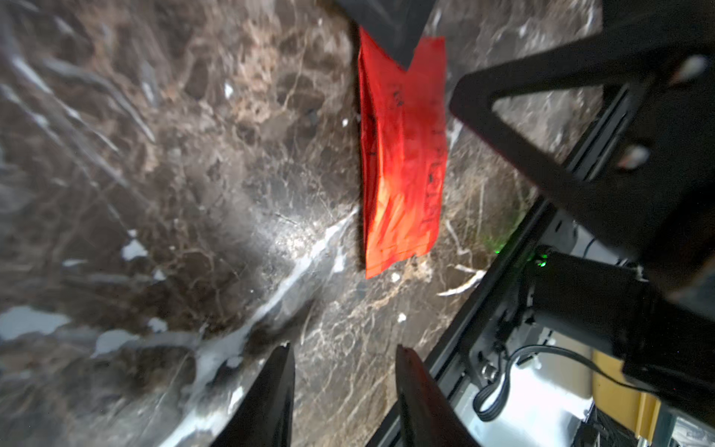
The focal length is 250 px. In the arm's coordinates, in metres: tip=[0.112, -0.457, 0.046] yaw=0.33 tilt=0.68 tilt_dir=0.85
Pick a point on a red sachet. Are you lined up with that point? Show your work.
Red sachet: pixel (403, 138)
Going straight down, the gripper lands at: (317, 324)
Error right in the image ≈ 0.039 m
Error up in the image ≈ 0.080 m
Image right, in the arm's axes = (cos(yaw), sin(yaw)) = (cos(0.33), sin(0.33)) = (0.946, 0.324)
Image up, in the arm's axes = (-sin(yaw), cos(yaw)) = (-0.324, 0.946)
Move = error right * image right + error up * image up = 0.039 * (0.946, 0.324) + 0.080 * (-0.324, 0.946) = (0.011, 0.088) m
New position = tip + move = (0.112, -0.457) + (0.011, 0.088) = (0.123, -0.369) m
Length of the move = sqrt(0.011^2 + 0.088^2) = 0.089 m
Lined up (within 0.02 m)? 0.089 >= 0.02, so no
